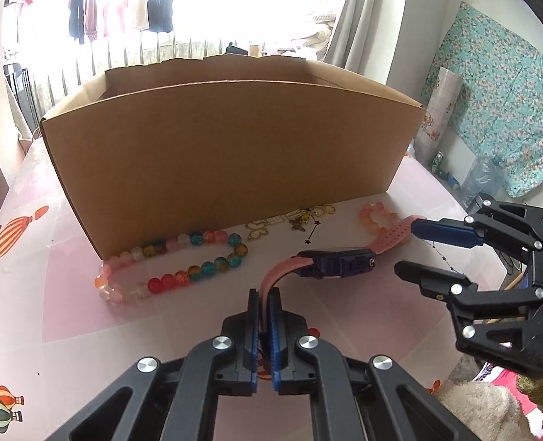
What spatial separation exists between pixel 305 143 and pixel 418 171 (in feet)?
0.861

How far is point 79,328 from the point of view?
0.099 meters

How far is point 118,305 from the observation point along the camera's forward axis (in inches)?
4.63

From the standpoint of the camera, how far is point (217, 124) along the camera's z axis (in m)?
0.113

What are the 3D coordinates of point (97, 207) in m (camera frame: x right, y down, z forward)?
(-0.100, -0.010, 0.110)

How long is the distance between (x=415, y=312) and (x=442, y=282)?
51 mm

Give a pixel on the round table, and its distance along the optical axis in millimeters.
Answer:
(67, 319), 101 millimeters

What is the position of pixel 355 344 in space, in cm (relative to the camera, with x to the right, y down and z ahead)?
(5.1, 7.3, 12.1)

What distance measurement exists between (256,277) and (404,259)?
0.412ft

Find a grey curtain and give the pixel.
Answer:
[351, 29]

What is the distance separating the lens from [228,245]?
6.41 inches

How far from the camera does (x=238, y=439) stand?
0.076m

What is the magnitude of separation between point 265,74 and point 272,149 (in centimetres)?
21.6

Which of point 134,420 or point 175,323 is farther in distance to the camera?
point 175,323

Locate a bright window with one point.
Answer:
[227, 10]

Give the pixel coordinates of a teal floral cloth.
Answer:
(499, 107)

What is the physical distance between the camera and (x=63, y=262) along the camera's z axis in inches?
5.08

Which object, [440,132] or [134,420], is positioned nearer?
[134,420]

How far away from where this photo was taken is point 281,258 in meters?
0.161

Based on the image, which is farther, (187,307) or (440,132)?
(440,132)

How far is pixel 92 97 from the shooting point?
5.84 inches
